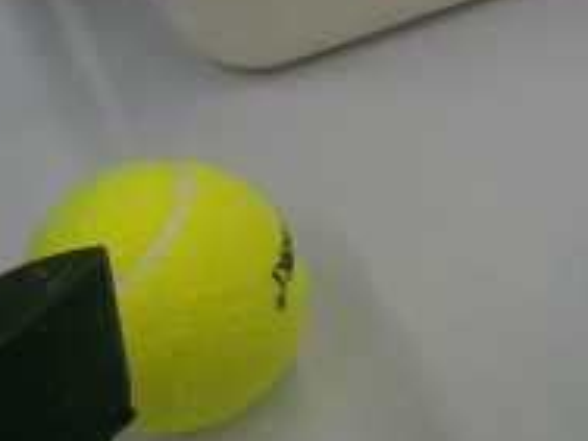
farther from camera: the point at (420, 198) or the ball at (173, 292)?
the point at (420, 198)

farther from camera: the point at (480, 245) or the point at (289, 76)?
the point at (289, 76)

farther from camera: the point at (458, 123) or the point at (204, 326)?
the point at (458, 123)

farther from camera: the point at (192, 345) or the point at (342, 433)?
the point at (342, 433)

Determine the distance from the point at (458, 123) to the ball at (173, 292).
156mm

